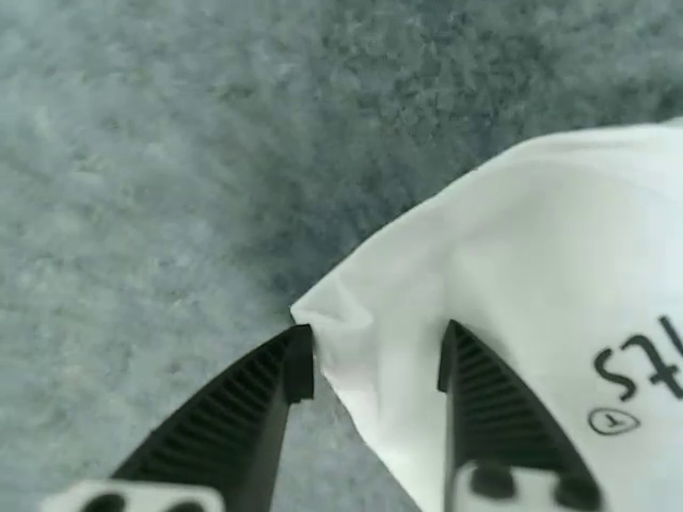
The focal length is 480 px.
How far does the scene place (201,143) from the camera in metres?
0.130

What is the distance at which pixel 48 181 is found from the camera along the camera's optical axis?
5.26 inches

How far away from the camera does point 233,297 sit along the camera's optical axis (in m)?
0.145

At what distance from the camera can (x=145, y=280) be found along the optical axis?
0.143 metres

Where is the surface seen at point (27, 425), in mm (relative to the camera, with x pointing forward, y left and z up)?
(159, 100, -57)

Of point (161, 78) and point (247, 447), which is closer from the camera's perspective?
point (247, 447)

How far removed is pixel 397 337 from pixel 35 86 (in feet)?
0.382

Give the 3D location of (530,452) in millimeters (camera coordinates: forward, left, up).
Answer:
(83, -34, -34)

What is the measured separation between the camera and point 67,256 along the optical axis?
0.461 feet

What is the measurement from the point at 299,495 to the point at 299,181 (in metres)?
0.103

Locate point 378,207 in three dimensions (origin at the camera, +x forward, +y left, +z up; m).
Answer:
(0.137, -0.013, 0.013)

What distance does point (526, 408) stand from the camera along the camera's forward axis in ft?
0.305

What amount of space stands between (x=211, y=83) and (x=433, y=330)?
0.089 m

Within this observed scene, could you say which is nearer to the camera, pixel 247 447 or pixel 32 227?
pixel 247 447

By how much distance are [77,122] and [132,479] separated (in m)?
0.093

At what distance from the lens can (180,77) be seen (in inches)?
4.90

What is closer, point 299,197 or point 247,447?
point 247,447

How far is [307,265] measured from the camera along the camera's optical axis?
5.59 inches

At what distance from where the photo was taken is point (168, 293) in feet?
0.473

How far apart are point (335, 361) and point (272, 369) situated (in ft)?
0.082
